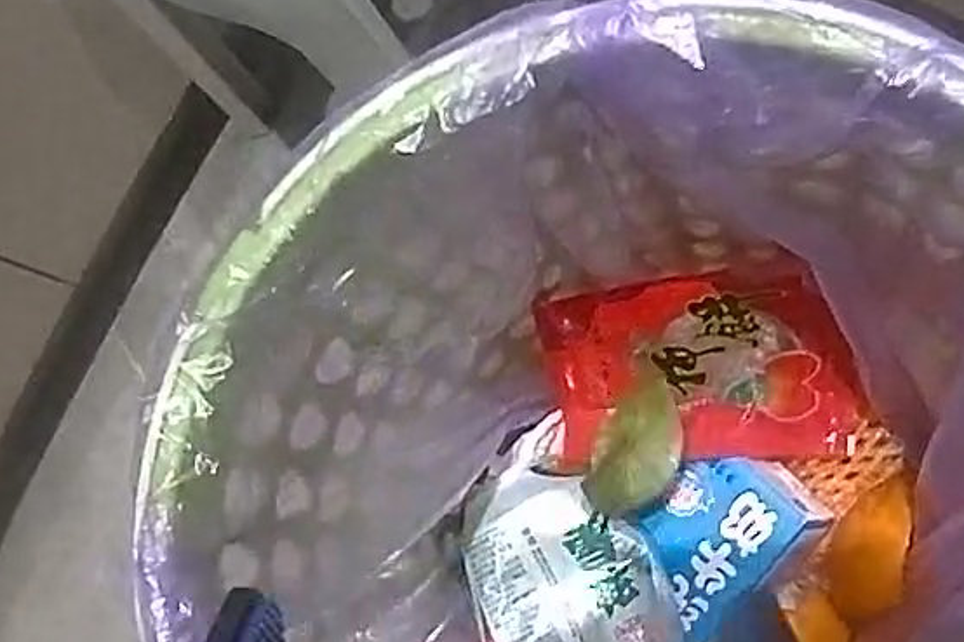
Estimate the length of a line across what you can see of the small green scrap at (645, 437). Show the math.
Actual size ~ 5.6 cm
Endpoints: (608, 517), (671, 383)
Size in the image = sqrt((671 - 608)**2 + (517 - 383)**2) = 148 px
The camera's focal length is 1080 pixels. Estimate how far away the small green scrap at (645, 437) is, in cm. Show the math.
Distance from the camera = focal length * actual size / size in the image = 1080 * 5.6 / 148 = 40.9 cm
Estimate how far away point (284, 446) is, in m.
0.292
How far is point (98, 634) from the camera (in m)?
0.881
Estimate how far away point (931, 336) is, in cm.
30.3
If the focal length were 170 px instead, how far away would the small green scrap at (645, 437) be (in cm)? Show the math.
Distance from the camera = focal length * actual size / size in the image = 170 * 5.6 / 148 = 6.4 cm
